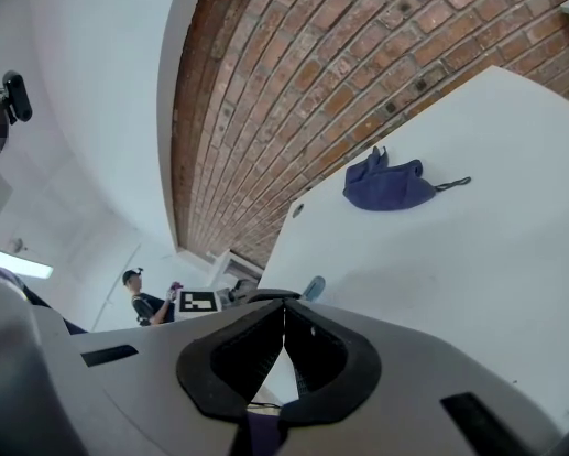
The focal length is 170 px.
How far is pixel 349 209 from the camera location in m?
0.355

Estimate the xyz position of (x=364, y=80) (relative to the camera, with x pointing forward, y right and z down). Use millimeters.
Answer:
(324, 216, -389)

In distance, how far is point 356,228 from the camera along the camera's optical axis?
308 mm

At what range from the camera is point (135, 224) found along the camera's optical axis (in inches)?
91.38

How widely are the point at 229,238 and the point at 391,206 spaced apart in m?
1.492

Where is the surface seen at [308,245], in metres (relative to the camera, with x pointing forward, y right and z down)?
(0.425, 0.063, 0.044)

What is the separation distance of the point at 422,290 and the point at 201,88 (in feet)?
2.644

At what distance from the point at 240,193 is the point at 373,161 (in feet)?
2.426

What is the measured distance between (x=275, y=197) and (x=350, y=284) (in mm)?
661

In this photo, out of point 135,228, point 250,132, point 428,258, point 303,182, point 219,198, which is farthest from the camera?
point 135,228

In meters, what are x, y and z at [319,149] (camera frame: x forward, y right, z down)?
(0.548, 0.126, -0.280)

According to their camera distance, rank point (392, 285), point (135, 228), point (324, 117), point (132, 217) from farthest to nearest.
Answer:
1. point (135, 228)
2. point (132, 217)
3. point (324, 117)
4. point (392, 285)

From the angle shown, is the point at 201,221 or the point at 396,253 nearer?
the point at 396,253

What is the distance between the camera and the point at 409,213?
0.217 metres

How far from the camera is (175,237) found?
2089mm

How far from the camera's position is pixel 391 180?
24.8cm

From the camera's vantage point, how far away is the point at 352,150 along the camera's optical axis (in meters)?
0.507

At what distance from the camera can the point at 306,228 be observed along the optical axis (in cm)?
48.7

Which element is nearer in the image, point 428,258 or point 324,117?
point 428,258

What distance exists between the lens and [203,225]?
1533 mm

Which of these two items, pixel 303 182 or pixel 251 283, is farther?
pixel 251 283

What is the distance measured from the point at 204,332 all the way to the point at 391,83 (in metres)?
0.579

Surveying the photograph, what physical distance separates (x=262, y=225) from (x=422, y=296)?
1.028 m
